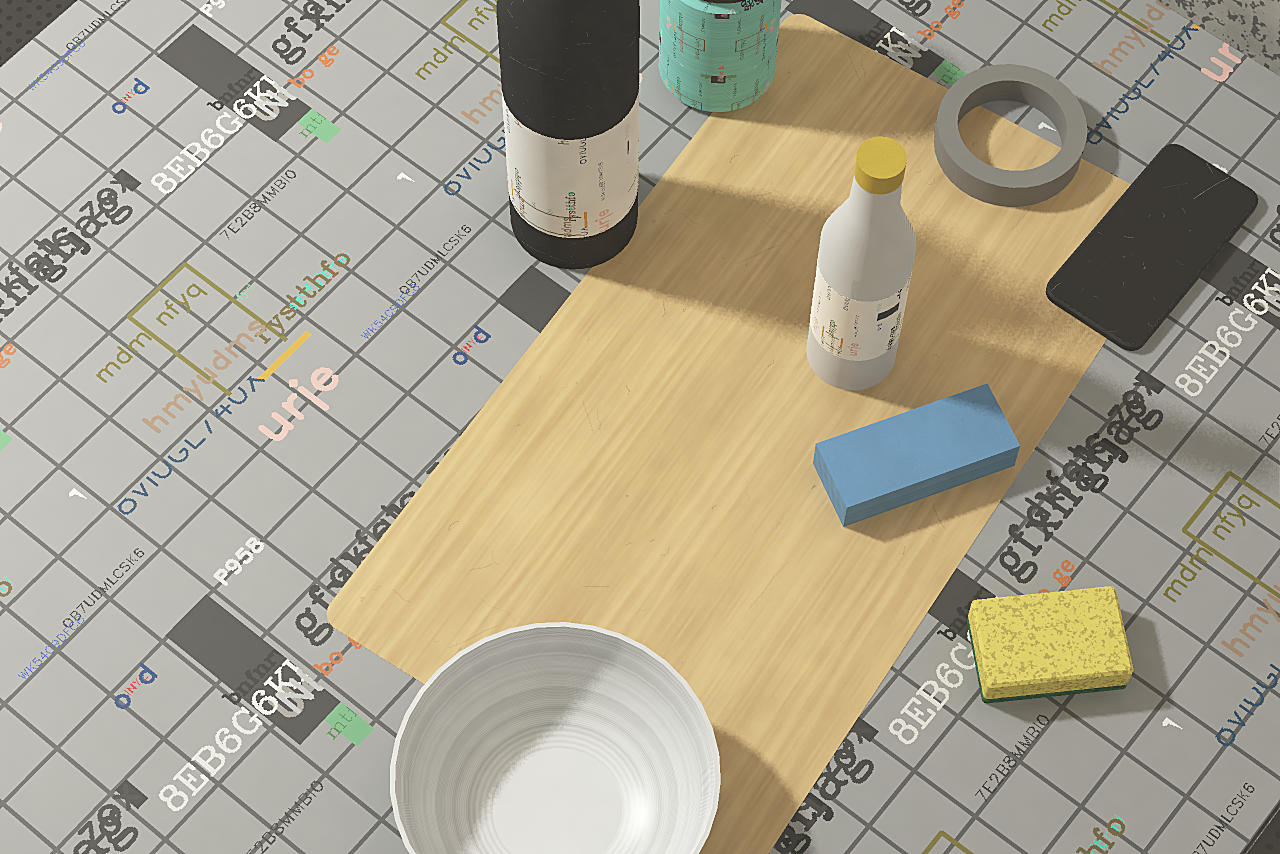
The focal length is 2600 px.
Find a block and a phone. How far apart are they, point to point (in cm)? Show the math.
Block: at (915, 454), depth ≈ 167.7 cm
Phone: at (1151, 247), depth ≈ 177.7 cm
Difference in the image plane ≈ 22.2 cm
Depth difference = 177.7 - 167.7 = 10.0 cm
Total distance = sqrt(difference in the image plane^2 + depth difference^2) = sqrt(22.2^2 + 10.0^2) = 24.3 cm
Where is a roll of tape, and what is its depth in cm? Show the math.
Location: (1022, 91)
Opposite edges: (938, 115), (1081, 154)
Apparent span = sqrt((1081 - 938)^2 + (154 - 115)^2) = 148 px
Physical span ≈ 10.2 cm
Distance = focal length * physical span / apparent span = 2600 * 10.2 / 148 = 179.2 cm
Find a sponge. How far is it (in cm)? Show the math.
Location: (1049, 644)
Opposite edges: (973, 652), (1125, 636)
Apparent span = sqrt((1125 - 973)^2 + (652 - 636)^2) = 153 px
Physical span ≈ 9.6 cm
Distance = focal length * physical span / apparent span = 2600 * 9.6 / 153 = 163.1 cm
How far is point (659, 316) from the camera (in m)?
1.758
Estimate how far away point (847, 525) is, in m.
1.684
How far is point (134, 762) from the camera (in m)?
1.605
